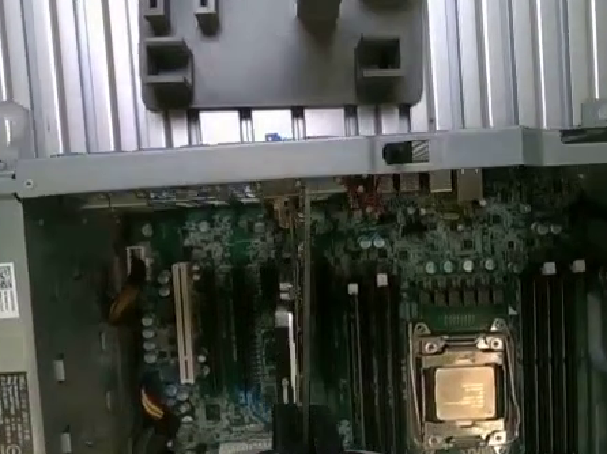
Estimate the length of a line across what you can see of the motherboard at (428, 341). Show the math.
Actual span ≈ 32.1 cm
Opposite edges: (140, 347), (585, 338)
Apparent span = √((585 − 140)² + (347 − 338)²) = 445 px
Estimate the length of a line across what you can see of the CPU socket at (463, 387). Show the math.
Actual span ≈ 8.3 cm
Opposite edges: (462, 334), (465, 447)
Apparent span = √((465 − 462)² + (447 − 334)²) = 113 px
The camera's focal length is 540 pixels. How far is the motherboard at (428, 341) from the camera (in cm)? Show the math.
Depth = focal length × actual span / apparent span = 540 × 32.1 / 445 = 39.0 cm
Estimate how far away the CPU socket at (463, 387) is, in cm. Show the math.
Depth = focal length × actual span / apparent span = 540 × 8.3 / 113 = 39.7 cm
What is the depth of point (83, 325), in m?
0.307
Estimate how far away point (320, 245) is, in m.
0.386
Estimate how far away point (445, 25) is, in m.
0.393
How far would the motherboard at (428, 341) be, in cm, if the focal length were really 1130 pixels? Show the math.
Depth = focal length × actual span / apparent span = 1130 × 32.1 / 445 = 81.5 cm
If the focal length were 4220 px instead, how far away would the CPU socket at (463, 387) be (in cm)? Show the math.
Depth = focal length × actual span / apparent span = 4220 × 8.3 / 113 = 310.0 cm
